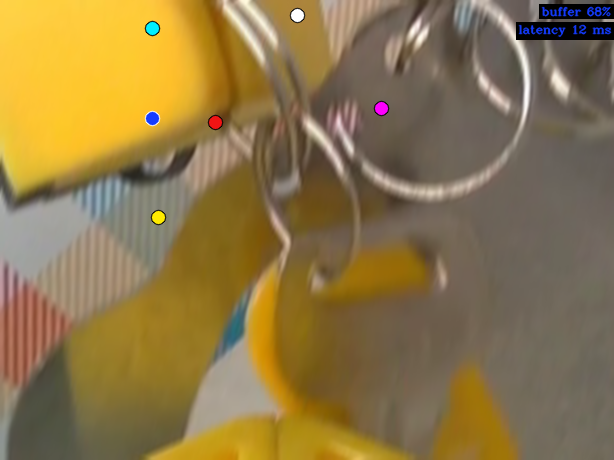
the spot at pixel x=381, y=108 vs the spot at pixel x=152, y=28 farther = spot at pixel x=381, y=108
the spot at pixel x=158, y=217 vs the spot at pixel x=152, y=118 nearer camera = spot at pixel x=152, y=118
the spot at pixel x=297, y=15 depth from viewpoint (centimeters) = 10
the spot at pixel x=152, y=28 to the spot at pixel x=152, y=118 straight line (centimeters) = 1
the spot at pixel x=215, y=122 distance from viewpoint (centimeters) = 10
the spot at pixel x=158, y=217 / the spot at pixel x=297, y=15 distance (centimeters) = 70
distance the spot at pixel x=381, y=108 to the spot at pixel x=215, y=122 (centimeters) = 3
